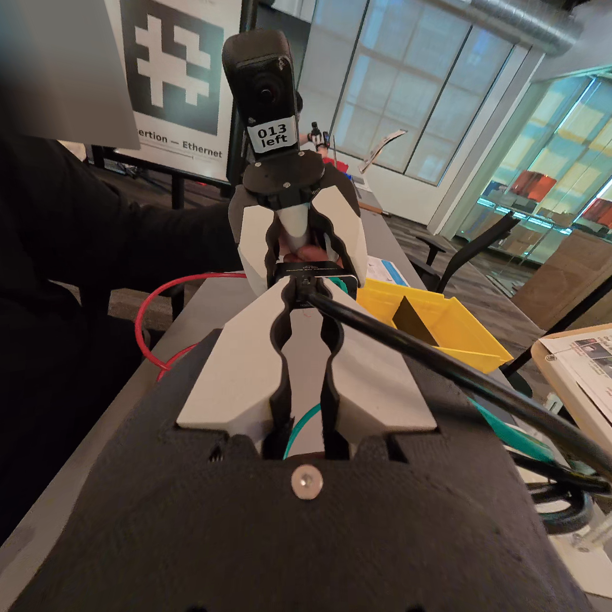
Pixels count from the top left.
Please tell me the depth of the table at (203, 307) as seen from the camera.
Depth: 20.4 inches.
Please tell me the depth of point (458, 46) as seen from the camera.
Depth: 150.2 inches.
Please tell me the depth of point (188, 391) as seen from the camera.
Depth: 2.8 inches.
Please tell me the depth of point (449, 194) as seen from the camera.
Depth: 189.3 inches.
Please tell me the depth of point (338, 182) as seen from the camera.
Depth: 8.4 inches.
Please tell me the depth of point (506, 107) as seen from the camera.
Depth: 154.9 inches.
